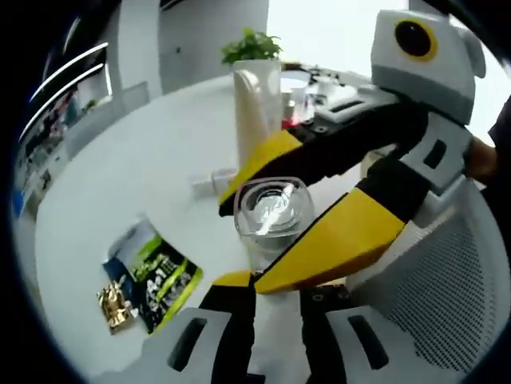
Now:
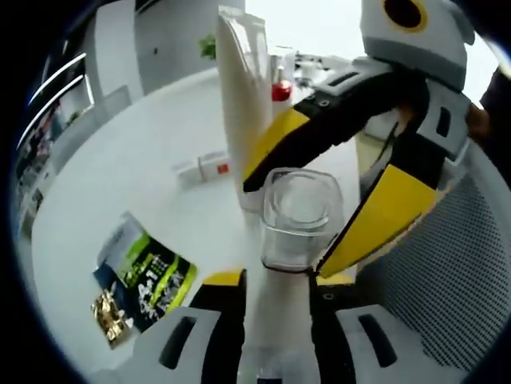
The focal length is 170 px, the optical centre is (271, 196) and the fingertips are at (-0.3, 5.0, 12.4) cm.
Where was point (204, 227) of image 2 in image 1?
[212, 236]
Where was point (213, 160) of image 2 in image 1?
[225, 176]
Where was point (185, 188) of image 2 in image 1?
[197, 198]
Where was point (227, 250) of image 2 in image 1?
[230, 257]
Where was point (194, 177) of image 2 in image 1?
[207, 189]
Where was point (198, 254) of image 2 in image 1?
[204, 259]
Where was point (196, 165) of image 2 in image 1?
[210, 179]
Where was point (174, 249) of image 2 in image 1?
[183, 252]
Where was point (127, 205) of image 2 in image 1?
[141, 206]
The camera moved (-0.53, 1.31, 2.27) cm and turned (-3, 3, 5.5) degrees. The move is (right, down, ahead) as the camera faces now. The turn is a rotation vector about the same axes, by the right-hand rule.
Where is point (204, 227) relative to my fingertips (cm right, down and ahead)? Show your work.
Match in image 1: (212, 236)
Lens distortion: small
Without the rotation = (212, 236) rotated by (3, -3, -5.5) degrees = (206, 233)
Disparity in y = 233 - 227 = 6 px, too small to triangulate
Estimated depth ~ 18.0 cm
Right of the camera ~ -7.6 cm
Down from the camera ~ 3.5 cm
Offset = (right, down, depth) - fingertips = (-7.6, 3.5, 18.0) - (-0.3, 5.0, 12.4) = (-7.3, -1.5, 5.6) cm
Between the fingers? no
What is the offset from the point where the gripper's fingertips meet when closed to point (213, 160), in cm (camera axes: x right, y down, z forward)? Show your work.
Match in image 1: (225, 176)
Lens distortion: too large to triangulate
Estimated depth ~ 21.1 cm
Right of the camera ~ -7.7 cm
Down from the camera ~ -4.8 cm
Offset = (right, down, depth) - fingertips = (-7.7, -4.8, 21.1) - (-0.3, 5.0, 12.4) = (-7.4, -9.8, 8.7) cm
Between the fingers? no
